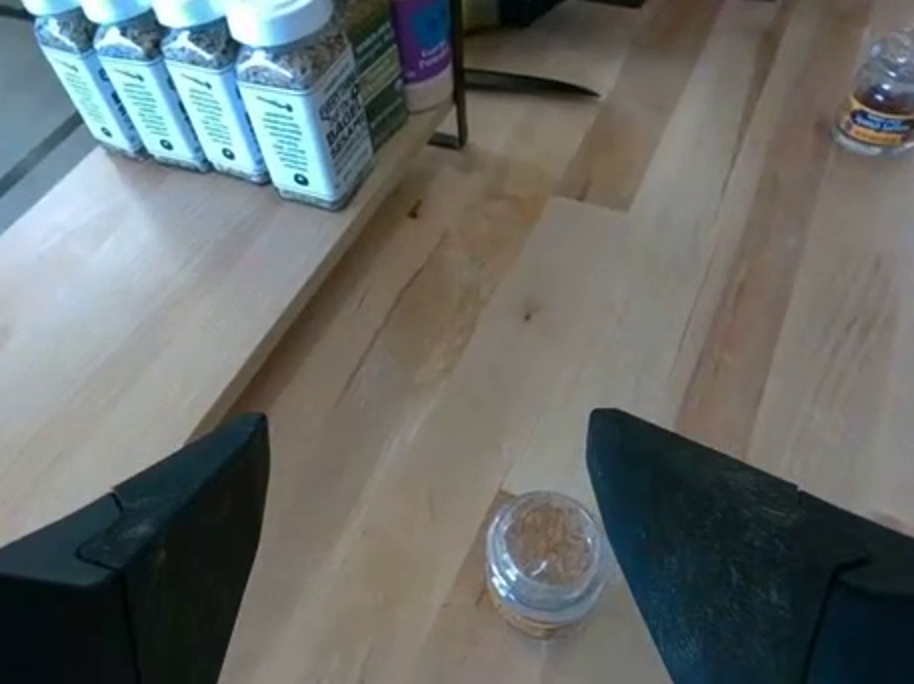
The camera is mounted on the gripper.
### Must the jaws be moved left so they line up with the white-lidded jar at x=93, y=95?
yep

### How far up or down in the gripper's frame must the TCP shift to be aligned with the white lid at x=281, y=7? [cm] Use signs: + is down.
-8.9

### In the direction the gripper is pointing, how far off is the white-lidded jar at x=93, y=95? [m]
0.282

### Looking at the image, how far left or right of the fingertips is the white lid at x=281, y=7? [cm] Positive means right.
-4.4

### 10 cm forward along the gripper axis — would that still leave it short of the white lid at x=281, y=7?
yep

